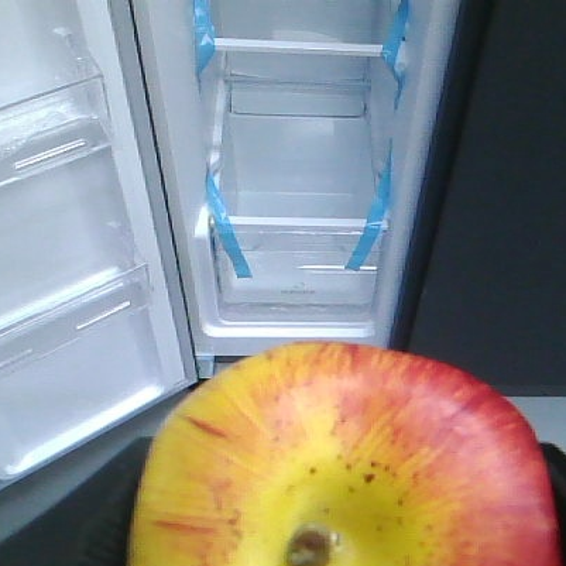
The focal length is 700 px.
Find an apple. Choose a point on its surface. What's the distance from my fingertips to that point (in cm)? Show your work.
Where the fingertips would meet: pixel (349, 491), depth ≈ 12.0 cm
Apple: pixel (343, 515), depth ≈ 8.2 cm
Ahead = object depth − fingertip depth = 8.2 − 12.0 = -3.8 cm
Right of the fingertips ≈ -0.1 cm
Down from the fingertips ≈ -0.7 cm
Straight-line distance = √(ahead² + right² + down²) = √((-3.8)² + (-0.1)² + (-0.7)²) = 3.9 cm
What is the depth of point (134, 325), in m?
1.077
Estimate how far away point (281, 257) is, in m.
1.211
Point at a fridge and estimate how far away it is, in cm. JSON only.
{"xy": [153, 194], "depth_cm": 93.4}
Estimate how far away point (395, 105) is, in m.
1.108
